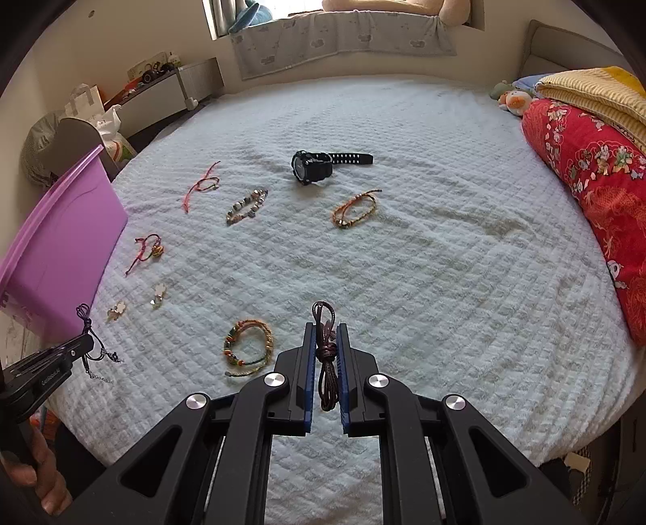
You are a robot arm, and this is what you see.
I want to know how far the spot at pixel (x=363, y=370) is from the camera. Measure in centimeters. -> 8.5 cm
Camera distance of the spot at pixel (x=192, y=319)? Measure in centimeters. -> 25.1 cm
I'd like the distance from the camera to the spot at pixel (x=147, y=296). Measure in centimeters. -> 27.6 cm
What's the depth of the spot at pixel (x=473, y=137) in this frame? Measure in centimeters. -> 45.8 cm
How far are the spot at pixel (x=465, y=87) and the spot at pixel (x=235, y=106) from each other? Measure in centimeters. -> 109.0 cm
